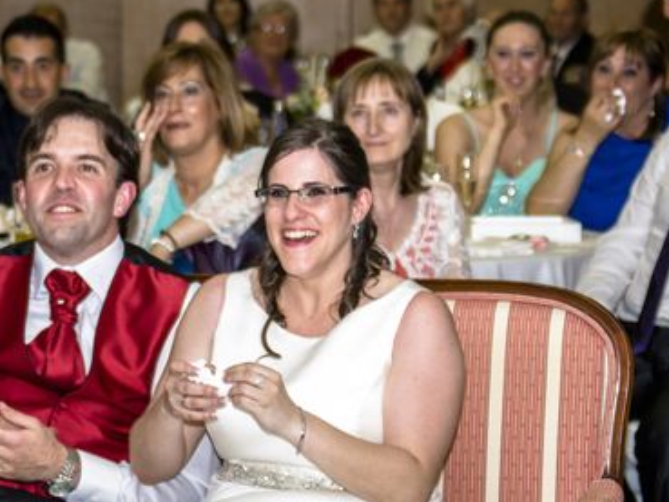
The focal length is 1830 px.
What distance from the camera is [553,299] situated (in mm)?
3201

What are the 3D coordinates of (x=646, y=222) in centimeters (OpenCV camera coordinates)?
(77, -7, 452)

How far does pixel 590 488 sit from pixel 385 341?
0.42 meters

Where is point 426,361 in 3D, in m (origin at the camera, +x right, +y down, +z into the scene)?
(0.15, 0.18, 2.91)

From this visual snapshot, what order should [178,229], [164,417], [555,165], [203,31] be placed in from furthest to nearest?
[203,31] > [555,165] > [178,229] > [164,417]

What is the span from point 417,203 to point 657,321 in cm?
66

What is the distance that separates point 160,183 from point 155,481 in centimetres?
216

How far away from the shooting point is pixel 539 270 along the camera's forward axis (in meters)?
4.85

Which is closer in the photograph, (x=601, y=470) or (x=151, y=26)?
(x=601, y=470)

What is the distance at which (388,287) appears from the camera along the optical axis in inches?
120

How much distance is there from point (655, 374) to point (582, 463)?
1328 millimetres

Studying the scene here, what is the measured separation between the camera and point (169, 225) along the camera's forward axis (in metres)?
5.01

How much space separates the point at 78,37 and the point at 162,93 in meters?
6.36

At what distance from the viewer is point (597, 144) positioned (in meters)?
5.55

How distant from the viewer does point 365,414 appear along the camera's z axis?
2.93 meters

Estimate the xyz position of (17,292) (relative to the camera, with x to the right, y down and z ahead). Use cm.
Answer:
(-56, 7, 323)

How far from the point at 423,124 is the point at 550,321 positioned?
1.23 metres

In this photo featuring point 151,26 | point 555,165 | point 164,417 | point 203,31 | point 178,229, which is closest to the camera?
point 164,417

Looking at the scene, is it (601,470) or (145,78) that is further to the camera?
(145,78)

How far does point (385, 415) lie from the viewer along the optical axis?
292 centimetres

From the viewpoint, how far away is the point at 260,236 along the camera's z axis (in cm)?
433

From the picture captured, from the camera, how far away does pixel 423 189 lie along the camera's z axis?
14.5 feet

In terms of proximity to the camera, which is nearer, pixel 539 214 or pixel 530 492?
pixel 530 492
